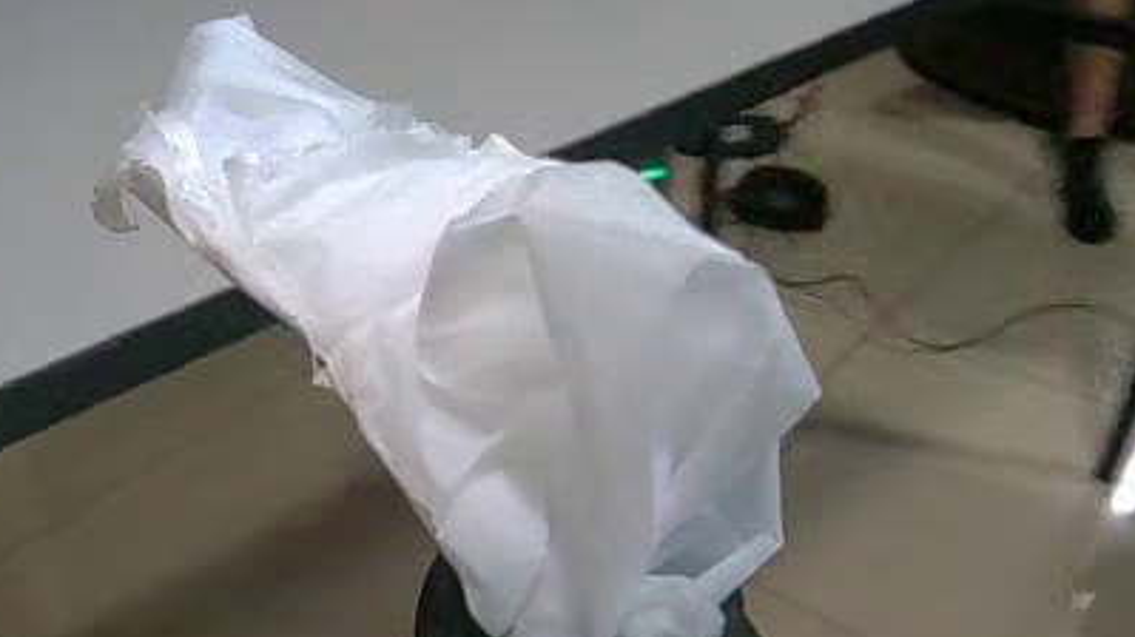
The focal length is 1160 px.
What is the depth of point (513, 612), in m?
0.071
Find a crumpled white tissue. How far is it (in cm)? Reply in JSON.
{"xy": [485, 334], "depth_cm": 7.7}
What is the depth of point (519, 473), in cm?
7.5
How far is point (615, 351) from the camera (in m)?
0.073
